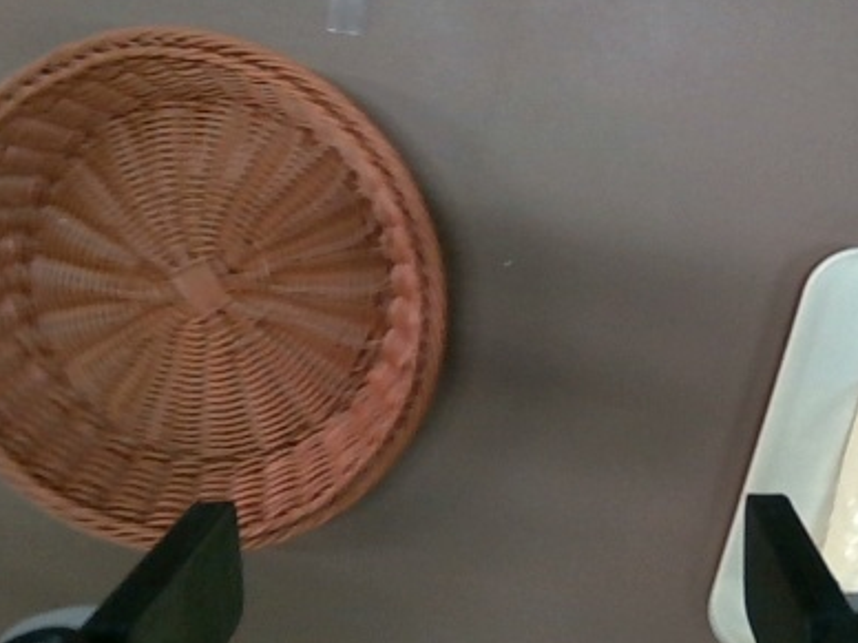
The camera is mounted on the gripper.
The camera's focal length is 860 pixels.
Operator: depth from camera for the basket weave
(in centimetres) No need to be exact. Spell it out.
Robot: fifty-one centimetres
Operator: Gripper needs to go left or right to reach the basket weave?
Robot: left
